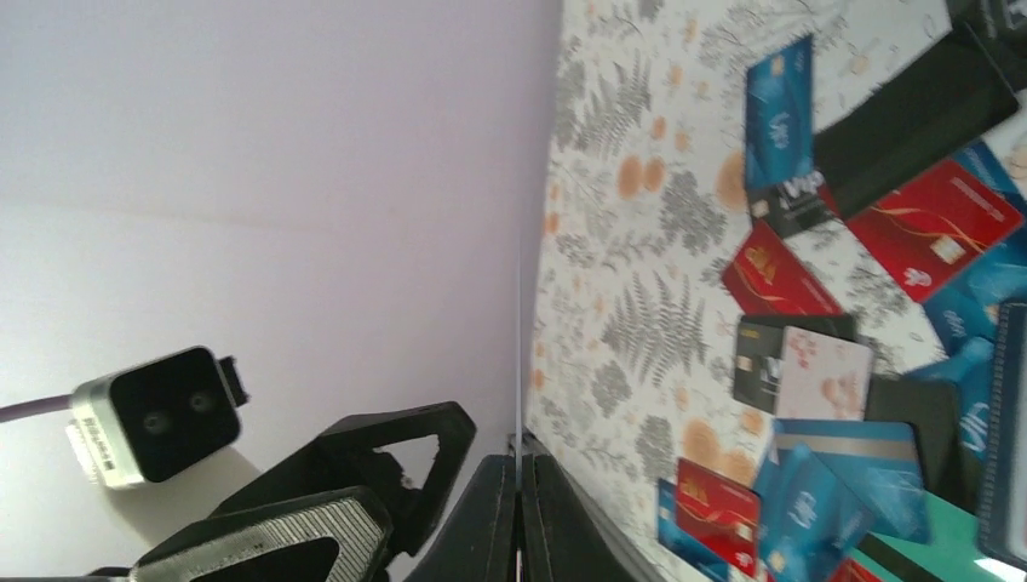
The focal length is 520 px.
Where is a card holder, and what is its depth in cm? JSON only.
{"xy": [1003, 484], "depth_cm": 20.9}
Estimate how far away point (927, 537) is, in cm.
23.4
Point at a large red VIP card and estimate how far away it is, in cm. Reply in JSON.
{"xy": [718, 506], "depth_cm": 36.3}
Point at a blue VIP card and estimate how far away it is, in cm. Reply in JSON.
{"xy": [779, 78], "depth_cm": 32.6}
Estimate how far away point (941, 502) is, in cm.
22.9
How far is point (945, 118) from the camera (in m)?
0.236
